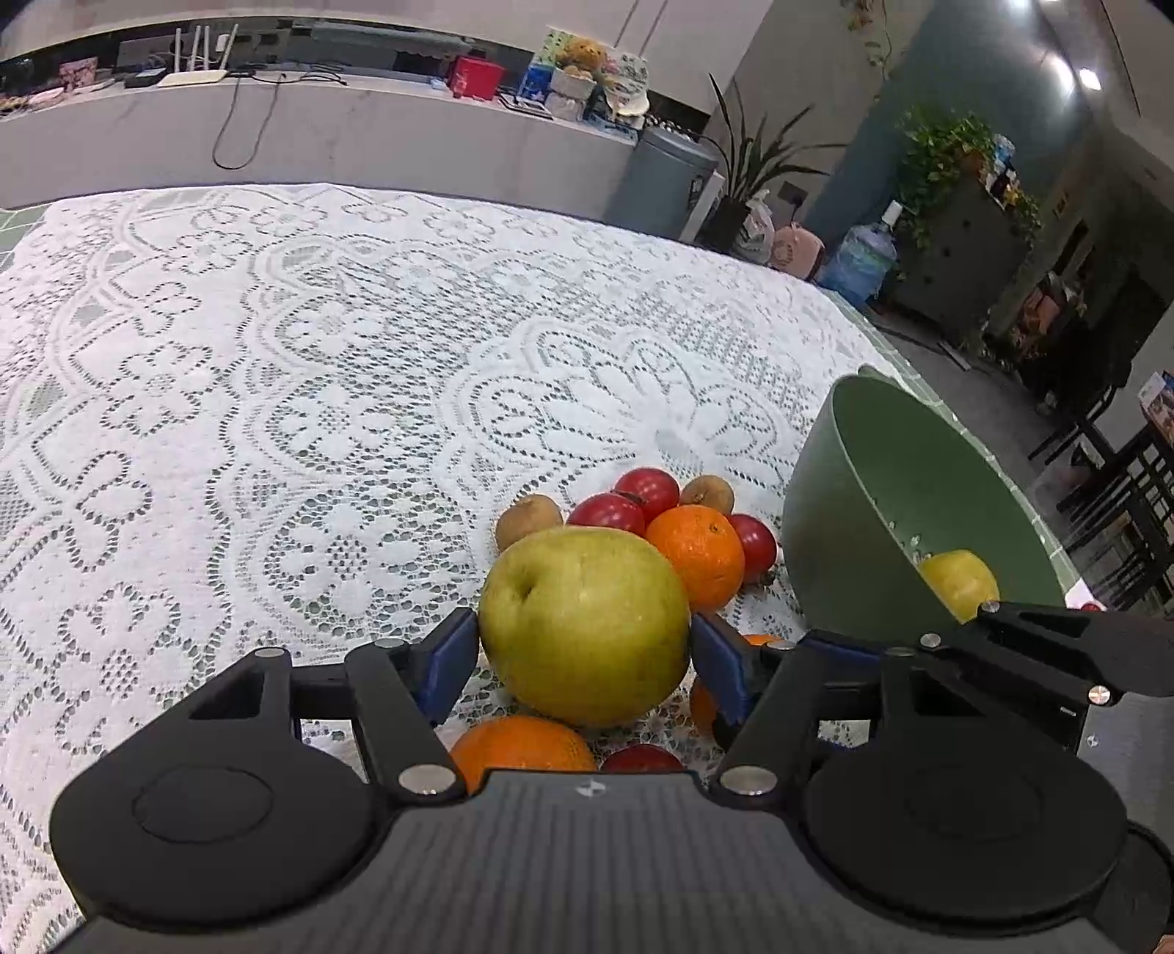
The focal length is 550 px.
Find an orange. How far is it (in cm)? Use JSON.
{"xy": [695, 538], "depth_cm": 20.8}
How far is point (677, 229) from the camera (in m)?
1.578
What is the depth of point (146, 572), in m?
0.145
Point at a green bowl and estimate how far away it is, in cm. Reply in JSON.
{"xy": [882, 475], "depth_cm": 32.3}
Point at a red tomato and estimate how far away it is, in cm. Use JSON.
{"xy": [617, 511], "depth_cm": 21.4}
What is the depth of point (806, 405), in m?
0.404
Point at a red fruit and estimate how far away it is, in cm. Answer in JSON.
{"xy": [654, 488], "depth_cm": 23.6}
